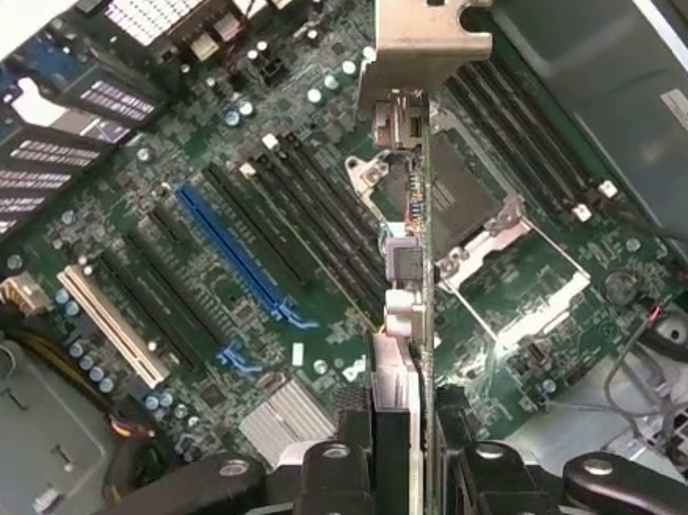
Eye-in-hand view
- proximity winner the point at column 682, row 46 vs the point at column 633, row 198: point at column 682, row 46
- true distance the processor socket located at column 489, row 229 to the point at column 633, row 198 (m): 0.090
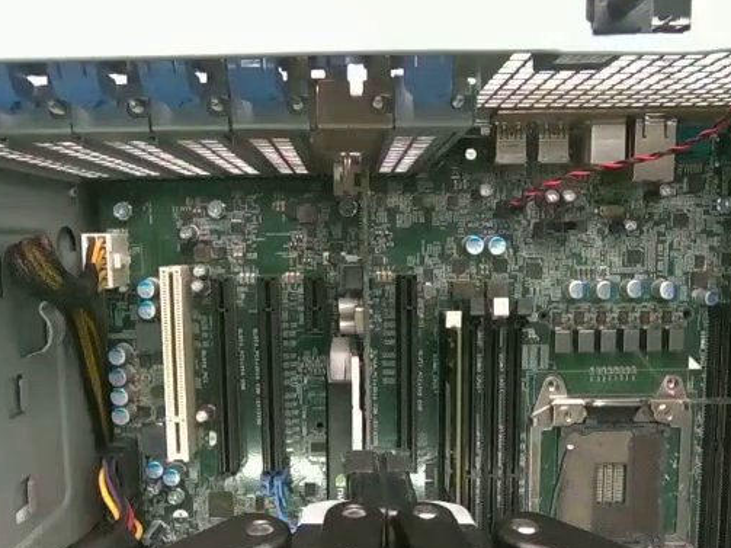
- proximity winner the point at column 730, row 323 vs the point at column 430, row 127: point at column 430, row 127
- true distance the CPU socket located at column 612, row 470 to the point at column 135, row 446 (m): 0.219
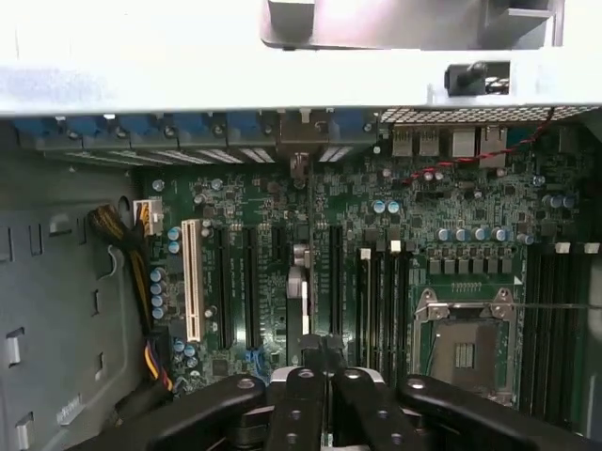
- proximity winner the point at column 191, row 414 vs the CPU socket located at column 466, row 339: point at column 191, row 414
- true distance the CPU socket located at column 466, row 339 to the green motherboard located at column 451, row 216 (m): 0.092
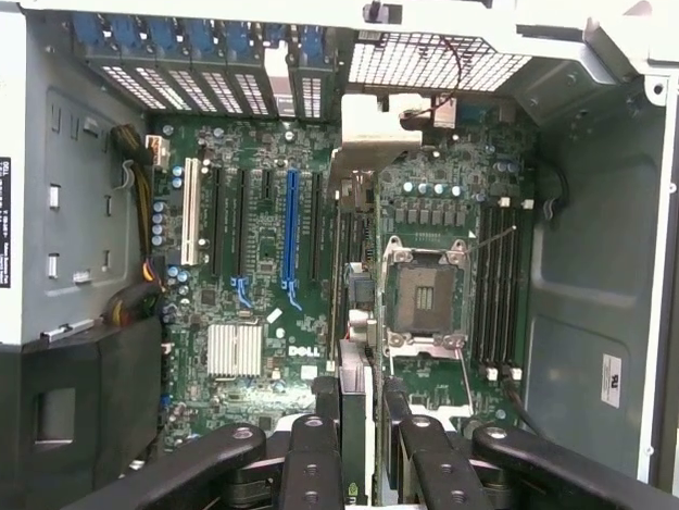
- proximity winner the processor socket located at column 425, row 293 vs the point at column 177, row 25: point at column 177, row 25
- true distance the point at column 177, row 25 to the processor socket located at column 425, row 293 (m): 0.261
